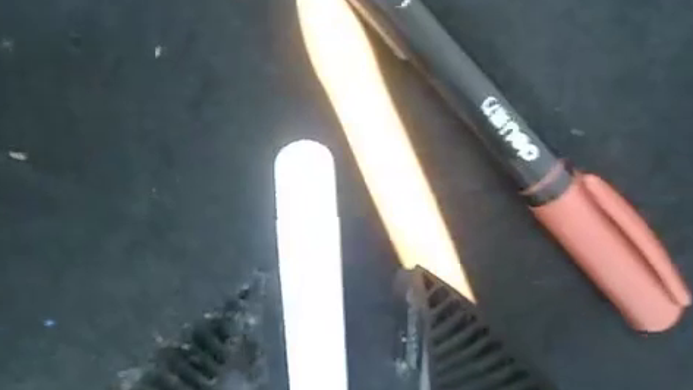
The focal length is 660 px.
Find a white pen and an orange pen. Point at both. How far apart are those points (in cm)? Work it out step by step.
White pen: at (311, 232), depth ≈ 12.3 cm
Orange pen: at (365, 137), depth ≈ 12.9 cm
Difference across the image ≈ 2.1 cm
Depth difference = 12.9 − 12.3 = 0.6 cm
Distance = √(difference across the image² + depth difference²) = √(2.1² + 0.6²) = 2.2 cm
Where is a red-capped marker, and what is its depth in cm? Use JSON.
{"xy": [460, 85], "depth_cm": 12.9}
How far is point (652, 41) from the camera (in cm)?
13.3
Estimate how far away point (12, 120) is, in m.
0.129
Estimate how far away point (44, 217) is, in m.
0.135
